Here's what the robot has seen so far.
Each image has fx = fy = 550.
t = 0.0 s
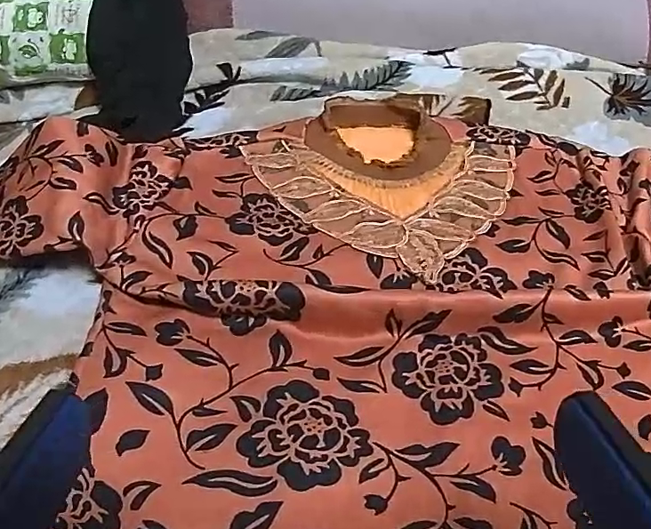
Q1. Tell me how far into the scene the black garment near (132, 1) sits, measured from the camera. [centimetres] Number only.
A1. 55.5

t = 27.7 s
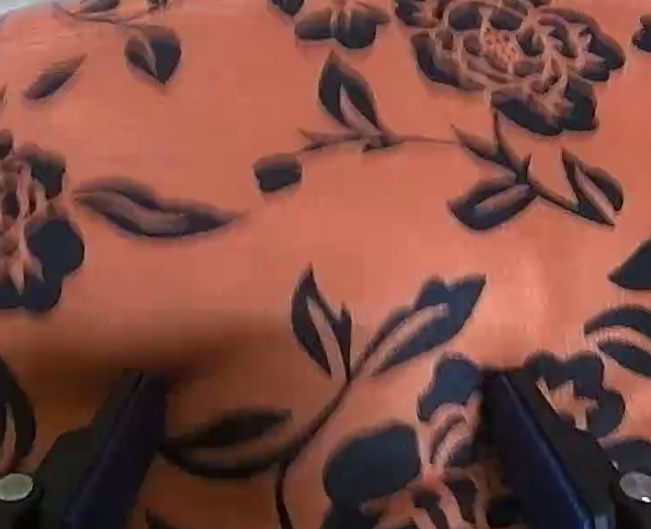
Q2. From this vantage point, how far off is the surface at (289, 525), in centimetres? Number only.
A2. 9.5

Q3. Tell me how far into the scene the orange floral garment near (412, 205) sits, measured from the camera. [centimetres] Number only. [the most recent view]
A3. 12.0

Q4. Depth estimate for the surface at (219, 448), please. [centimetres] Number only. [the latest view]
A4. 10.2

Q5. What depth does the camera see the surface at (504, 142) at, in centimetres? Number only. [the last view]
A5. 13.0

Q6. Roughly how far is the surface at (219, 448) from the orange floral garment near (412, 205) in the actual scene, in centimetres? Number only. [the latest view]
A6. 6.6

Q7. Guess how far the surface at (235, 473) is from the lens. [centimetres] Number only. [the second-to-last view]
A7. 28.6

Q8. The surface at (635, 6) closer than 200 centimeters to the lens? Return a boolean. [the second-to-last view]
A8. true

